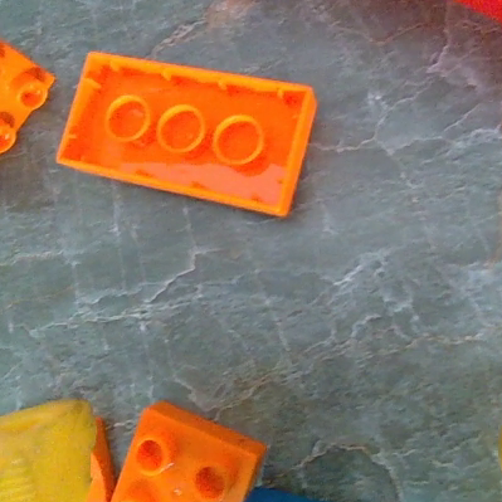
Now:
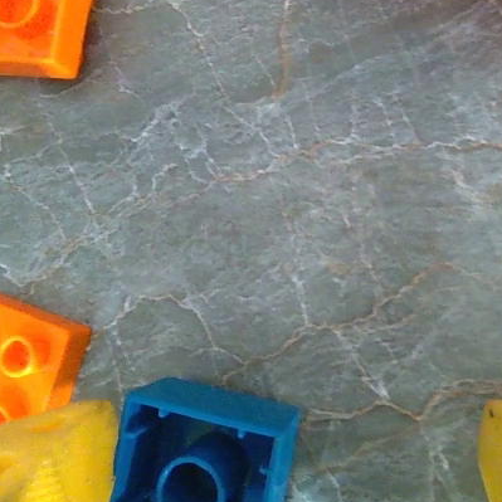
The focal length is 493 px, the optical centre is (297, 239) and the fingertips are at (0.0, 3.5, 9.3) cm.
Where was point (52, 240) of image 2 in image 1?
[242, 370]
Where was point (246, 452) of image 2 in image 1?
out of view
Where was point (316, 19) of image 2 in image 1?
out of view
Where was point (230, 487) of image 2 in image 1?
out of view
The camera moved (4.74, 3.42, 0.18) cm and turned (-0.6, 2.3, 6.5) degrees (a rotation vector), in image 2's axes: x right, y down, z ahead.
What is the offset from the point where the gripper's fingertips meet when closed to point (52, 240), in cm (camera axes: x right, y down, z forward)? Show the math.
In image 1: (242, 370)
Lens distortion: small
With the camera's turn undone = (242, 370) rotated by (0.6, -2.3, -6.5) degrees = (237, 372)
Parallax in x = 237 - 52 = 185 px
Pixels from centre = 237 - 297 = -60 px
Depth = (focal length * move right - pixels from centre * move ahead) / parallax = (493 * 4.74 - (-60) * 0.18) / 185 = (2336.82 - (-10.8)) / 185 = 2347.62 / 185 = 12.7 cm
Right of the camera = (x - centre x) * depth / focal length = (52 - 297) * 12.7 / 493 = -6.3 cm
Down from the camera = (y - centre y) * depth / focal length = (240 - 239) * 12.7 / 493 = 0.0 cm
From the fingertips = (right, down, depth) - fingertips = (-6.3, 0.0, 12.7) - (0.0, 3.5, 9.3) = (-6.3, -3.5, 3.4) cm
Is that point where the fingertips would close? no
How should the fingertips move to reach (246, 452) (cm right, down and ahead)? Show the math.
In image 1: out of view, so can't triangulate
Depth: about 10.6 cm
Right of the camera = (x - centre x) * depth / focal length = (246 - 297) * 10.6 / 493 = -1.1 cm
Down from the camera = (y - centre y) * depth / focal length = (452 - 239) * 10.6 / 493 = 4.6 cm
From the fingertips = (right, down, depth) - fingertips = (-1.1, 4.6, 10.6) - (0.0, 3.5, 9.3) = (-1.1, 1.1, 1.3) cm
Is that point where the fingertips would close? maybe
